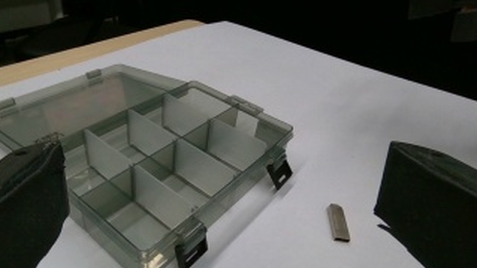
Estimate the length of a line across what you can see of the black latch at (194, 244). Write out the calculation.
Real size ~ 2.5 cm
Edge pixels: (178, 260), (205, 235)
Size in the image = sqrt((205 - 178)**2 + (260 - 235)**2) = 37 px
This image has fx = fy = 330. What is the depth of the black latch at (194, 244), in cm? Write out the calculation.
Depth = focal length * real size / size in the image = 330 * 2.5 / 37 = 22.3 cm
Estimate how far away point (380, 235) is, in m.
0.271
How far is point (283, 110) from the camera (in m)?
0.421
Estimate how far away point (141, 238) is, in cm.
24.4
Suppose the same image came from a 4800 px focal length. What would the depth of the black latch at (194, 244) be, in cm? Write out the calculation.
Depth = focal length * real size / size in the image = 4800 * 2.5 / 37 = 324.3 cm
